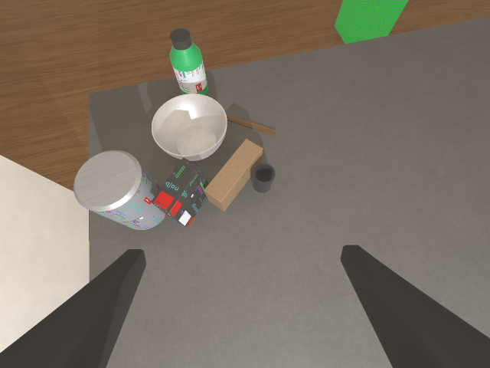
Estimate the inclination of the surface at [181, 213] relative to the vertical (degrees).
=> 0°
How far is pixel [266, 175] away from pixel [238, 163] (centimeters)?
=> 6 centimetres
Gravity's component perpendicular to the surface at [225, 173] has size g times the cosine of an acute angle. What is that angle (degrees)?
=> 0°
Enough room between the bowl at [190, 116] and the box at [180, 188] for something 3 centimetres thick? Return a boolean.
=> false
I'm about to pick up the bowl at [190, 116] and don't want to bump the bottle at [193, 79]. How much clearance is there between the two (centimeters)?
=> 4 centimetres
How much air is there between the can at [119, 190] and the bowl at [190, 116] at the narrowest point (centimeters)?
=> 4 centimetres
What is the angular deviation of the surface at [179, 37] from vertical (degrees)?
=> 90°
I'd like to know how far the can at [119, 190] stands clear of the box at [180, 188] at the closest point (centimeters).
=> 1 centimetre
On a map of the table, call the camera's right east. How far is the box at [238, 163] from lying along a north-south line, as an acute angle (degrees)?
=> 36°
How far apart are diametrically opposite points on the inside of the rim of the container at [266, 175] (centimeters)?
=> 3 centimetres
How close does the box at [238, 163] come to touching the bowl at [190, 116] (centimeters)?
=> 3 centimetres
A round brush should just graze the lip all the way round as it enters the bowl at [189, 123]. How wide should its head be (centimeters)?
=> 11 centimetres
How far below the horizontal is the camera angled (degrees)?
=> 68°
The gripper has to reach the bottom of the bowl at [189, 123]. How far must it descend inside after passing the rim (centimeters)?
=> 5 centimetres
